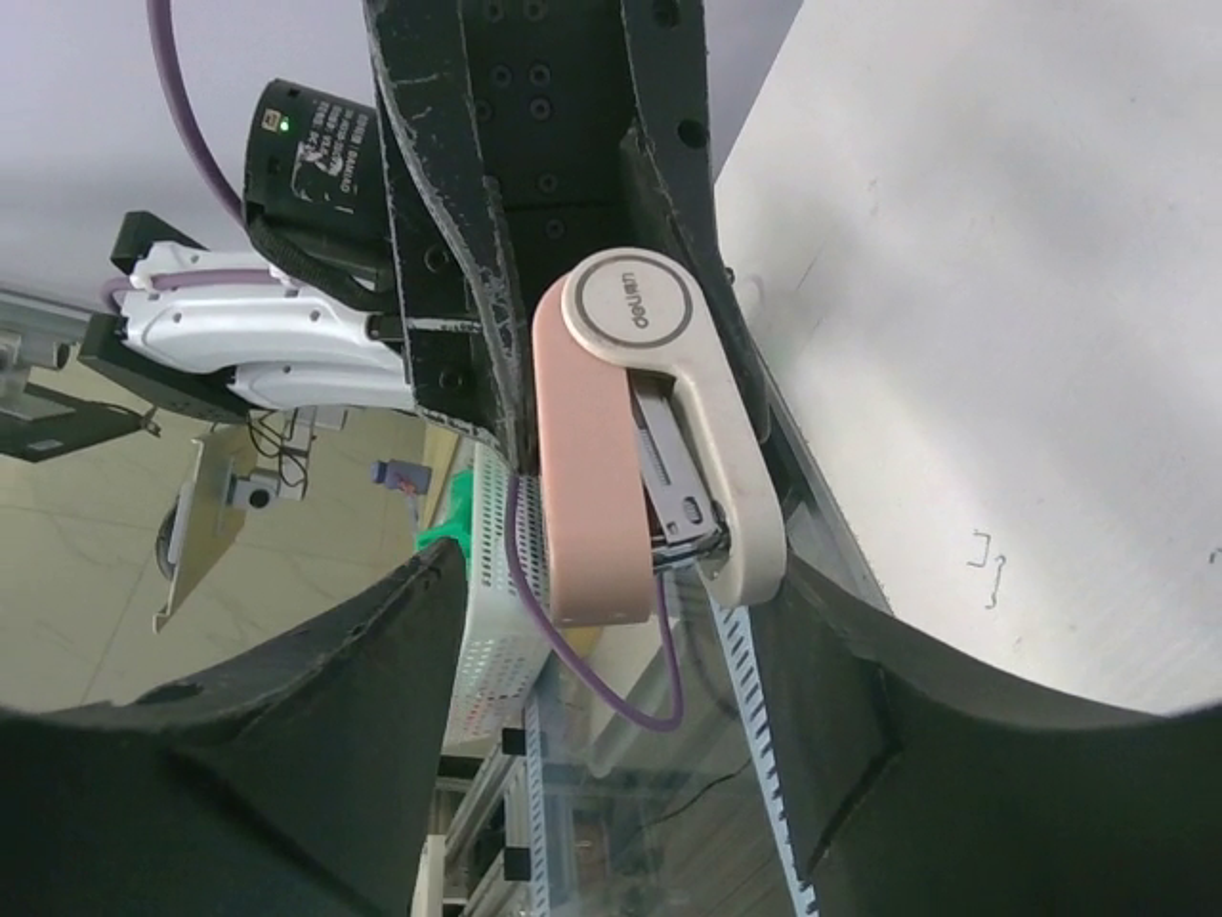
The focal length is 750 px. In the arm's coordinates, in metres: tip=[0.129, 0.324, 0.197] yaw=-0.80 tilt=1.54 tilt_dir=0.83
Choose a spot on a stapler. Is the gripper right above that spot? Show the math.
Stapler: pixel (655, 482)
Where the gripper would land: (1205, 674)
Error right in the picture ~ 0.033 m, after correcting for the viewing angle (in raw pixels, the point is left of the landing spot)
Error up in the picture ~ -0.006 m, after correcting for the viewing angle (in raw pixels, the point is above the landing spot)
Picture right, in the arm's axes = (cos(yaw), sin(yaw)) = (cos(-0.80), sin(-0.80)) = (0.697, -0.717)
Picture up, in the arm's axes = (-sin(yaw), cos(yaw)) = (0.717, 0.697)
Move = error right * picture right + error up * picture up = 0.033 * (0.697, -0.717) + (-0.006) * (0.717, 0.697) = (0.019, -0.028) m
New position = tip + move = (0.129, 0.324) + (0.019, -0.028) = (0.148, 0.296) m
Length of the move = sqrt(0.019**2 + (-0.028)**2) = 0.034 m
Lined up (within 0.02 m)? 0.034 >= 0.02, so no
